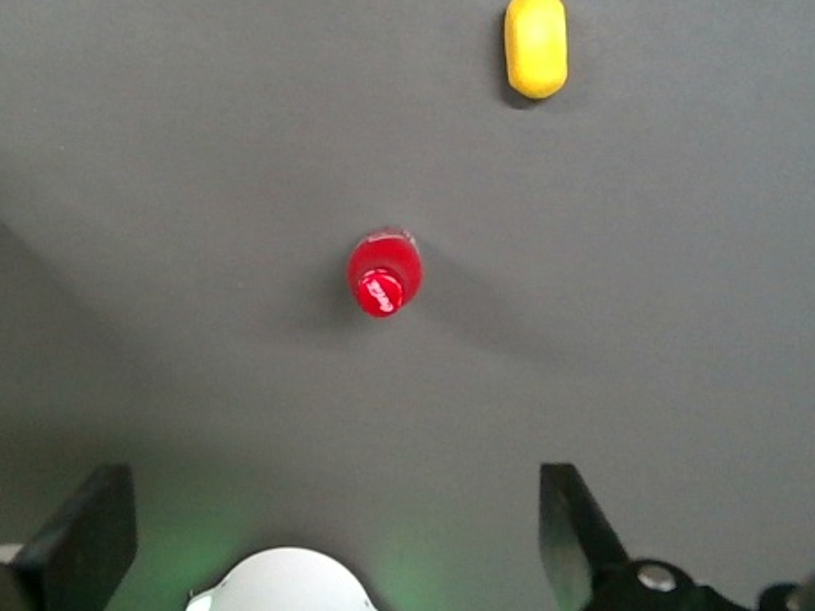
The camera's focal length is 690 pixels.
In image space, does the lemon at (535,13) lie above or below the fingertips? Above.
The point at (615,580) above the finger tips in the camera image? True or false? False.
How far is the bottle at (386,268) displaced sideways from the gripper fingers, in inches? Right by 0.6 inches.
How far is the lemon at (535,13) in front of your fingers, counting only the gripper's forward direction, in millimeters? 383 millimeters.
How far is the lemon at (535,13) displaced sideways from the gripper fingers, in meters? Right by 0.129 meters.
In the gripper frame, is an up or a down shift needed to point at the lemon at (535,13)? Up.
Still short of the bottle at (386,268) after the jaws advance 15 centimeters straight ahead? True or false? True.
